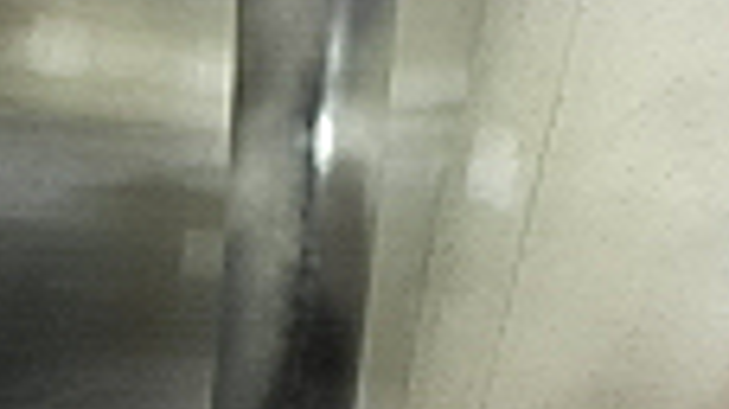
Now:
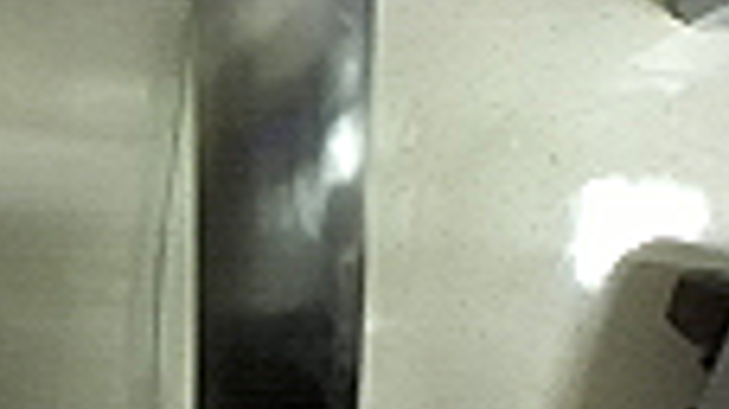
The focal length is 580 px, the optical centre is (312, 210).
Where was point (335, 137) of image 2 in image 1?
moved
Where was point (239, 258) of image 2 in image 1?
moved
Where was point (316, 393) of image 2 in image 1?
moved
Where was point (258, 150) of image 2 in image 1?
moved
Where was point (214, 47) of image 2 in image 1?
moved
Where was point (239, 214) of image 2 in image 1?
moved
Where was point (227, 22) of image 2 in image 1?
moved
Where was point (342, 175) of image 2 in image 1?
moved
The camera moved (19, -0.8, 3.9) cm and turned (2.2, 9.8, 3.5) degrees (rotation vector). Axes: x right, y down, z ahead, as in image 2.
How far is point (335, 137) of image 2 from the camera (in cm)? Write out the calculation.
Match in image 1: it moved, so can't triangulate
Estimated depth ≈ 12.0 cm
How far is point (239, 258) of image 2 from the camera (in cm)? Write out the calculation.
Match in image 1: it moved, so can't triangulate
Estimated depth ≈ 12.6 cm
